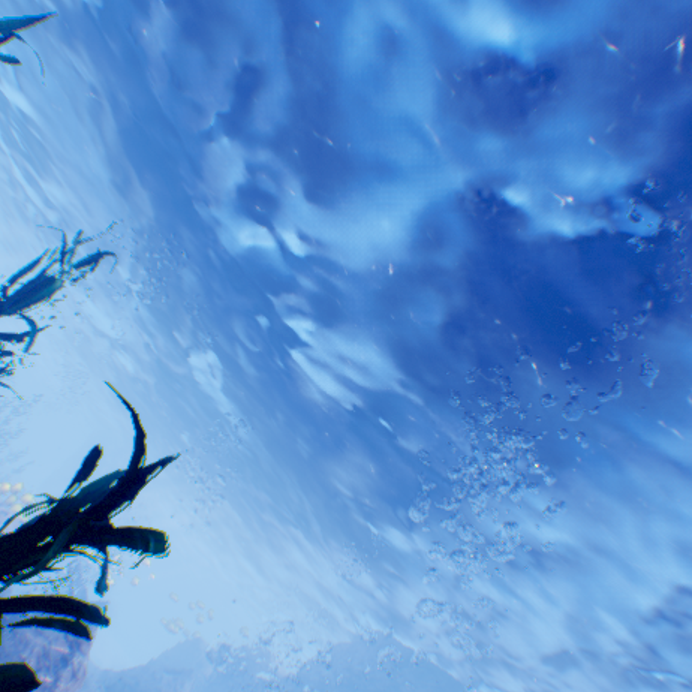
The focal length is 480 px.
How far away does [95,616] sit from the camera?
1964mm

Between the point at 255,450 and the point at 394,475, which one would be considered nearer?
the point at 394,475

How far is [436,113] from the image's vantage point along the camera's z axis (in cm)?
765

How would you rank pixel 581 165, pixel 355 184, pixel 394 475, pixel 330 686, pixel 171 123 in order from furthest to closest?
pixel 330 686 → pixel 394 475 → pixel 171 123 → pixel 355 184 → pixel 581 165

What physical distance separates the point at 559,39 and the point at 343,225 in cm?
505

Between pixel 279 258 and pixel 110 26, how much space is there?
6.82 metres

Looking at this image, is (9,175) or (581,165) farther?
(9,175)

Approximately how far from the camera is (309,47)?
8.60 m

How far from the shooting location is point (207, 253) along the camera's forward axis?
1500 cm

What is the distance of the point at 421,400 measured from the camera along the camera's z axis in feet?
38.1

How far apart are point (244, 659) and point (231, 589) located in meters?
37.1

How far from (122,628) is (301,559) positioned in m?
59.7

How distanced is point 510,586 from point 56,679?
37.0 ft

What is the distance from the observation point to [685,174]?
19.4 feet

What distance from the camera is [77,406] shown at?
198ft

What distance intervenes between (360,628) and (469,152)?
2718 cm

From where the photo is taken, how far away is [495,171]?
7482 millimetres

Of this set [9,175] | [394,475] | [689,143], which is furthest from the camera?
[9,175]

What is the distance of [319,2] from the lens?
8037 millimetres

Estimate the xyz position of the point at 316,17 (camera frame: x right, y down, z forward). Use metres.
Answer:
(-0.48, -5.29, 8.21)

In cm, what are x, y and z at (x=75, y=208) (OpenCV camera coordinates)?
(-1157, -577, 2084)

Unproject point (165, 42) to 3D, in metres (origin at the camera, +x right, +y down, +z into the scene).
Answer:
(-4.00, -6.65, 11.10)

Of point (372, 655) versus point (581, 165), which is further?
point (372, 655)
